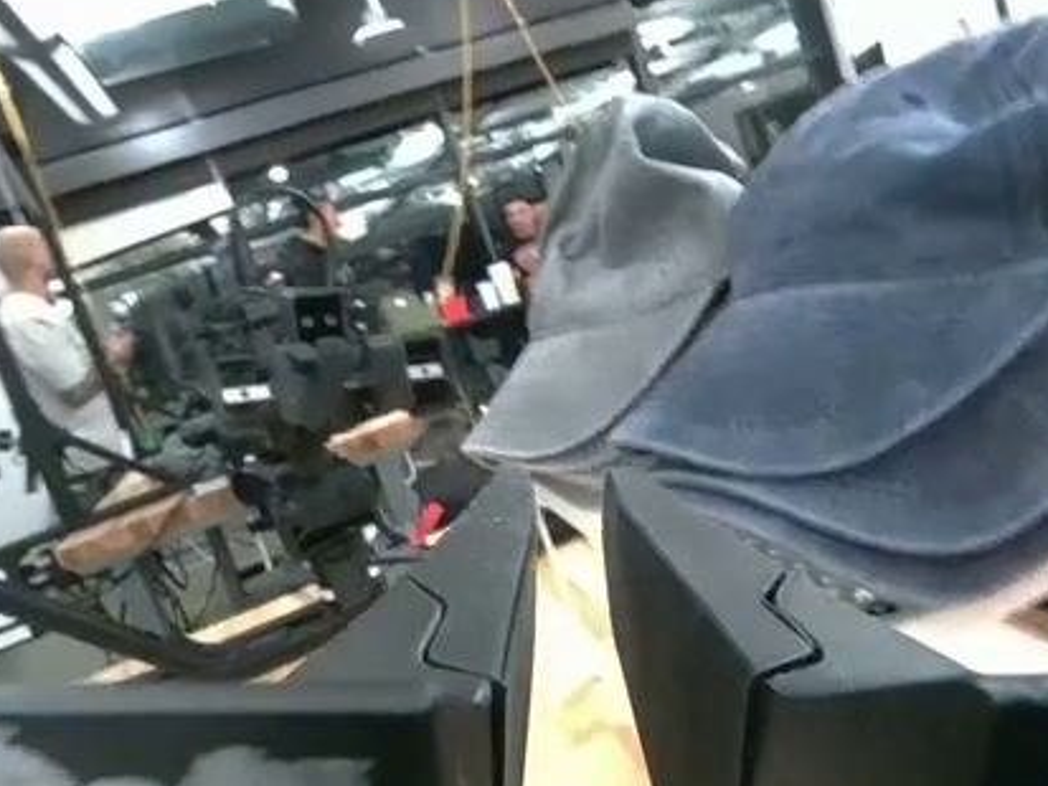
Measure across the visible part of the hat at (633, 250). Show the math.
Real size ≈ 18.1 cm
Endpoints: (564, 449), (683, 106)
Size in pixels = √((683 - 564)² + (449 - 106)²) = 363 px
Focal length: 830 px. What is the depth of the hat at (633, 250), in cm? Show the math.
Distance from the camera = focal length · real size / size in pixels = 830 · 18.1 / 363 = 41.4 cm
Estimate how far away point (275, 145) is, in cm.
429.2
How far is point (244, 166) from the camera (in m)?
4.282
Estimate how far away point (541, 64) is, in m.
4.454
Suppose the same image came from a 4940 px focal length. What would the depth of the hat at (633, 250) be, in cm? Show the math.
Distance from the camera = focal length · real size / size in pixels = 4940 · 18.1 / 363 = 246.3 cm
